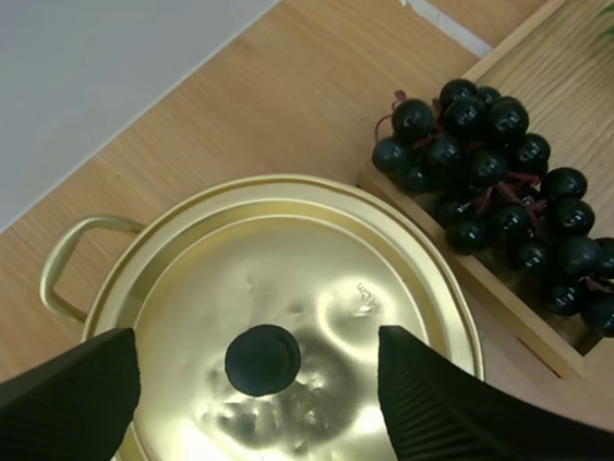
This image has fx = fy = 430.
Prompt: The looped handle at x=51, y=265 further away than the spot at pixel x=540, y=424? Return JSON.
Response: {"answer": true}

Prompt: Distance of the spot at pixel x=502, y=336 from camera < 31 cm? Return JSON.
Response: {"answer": true}

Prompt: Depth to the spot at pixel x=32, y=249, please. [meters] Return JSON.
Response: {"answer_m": 0.283}

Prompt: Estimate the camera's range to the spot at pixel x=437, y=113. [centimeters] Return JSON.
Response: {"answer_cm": 24.2}

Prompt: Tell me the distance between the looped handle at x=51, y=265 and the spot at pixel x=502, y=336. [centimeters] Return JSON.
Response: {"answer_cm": 23.3}

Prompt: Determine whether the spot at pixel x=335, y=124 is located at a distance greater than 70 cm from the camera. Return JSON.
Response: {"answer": false}

